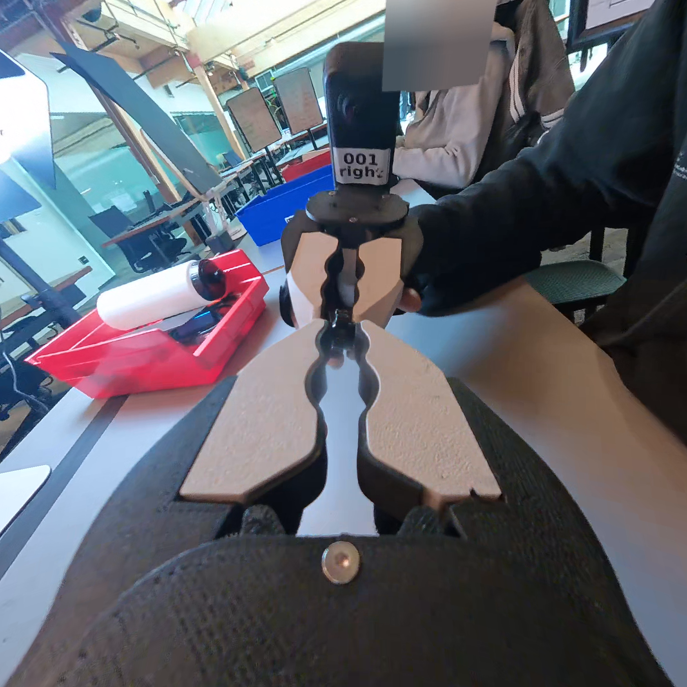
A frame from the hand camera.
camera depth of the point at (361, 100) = 18.6 cm
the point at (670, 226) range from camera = 22.2 cm
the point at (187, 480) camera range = 6.5 cm
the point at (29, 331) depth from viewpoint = 158.6 cm
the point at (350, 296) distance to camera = 23.5 cm
